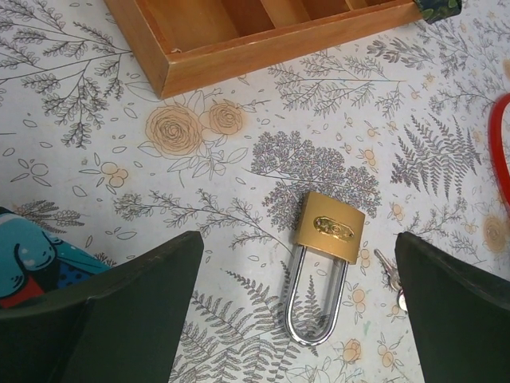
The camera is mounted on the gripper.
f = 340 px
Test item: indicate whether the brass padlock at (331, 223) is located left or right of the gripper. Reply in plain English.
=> For alignment with the brass padlock at (331, 223), the direction of travel is right.
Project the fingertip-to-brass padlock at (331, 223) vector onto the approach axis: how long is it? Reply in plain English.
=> Moving straight along its axis, the tool tip reaches the level of the brass padlock at (331, 223) after 7.8 cm.
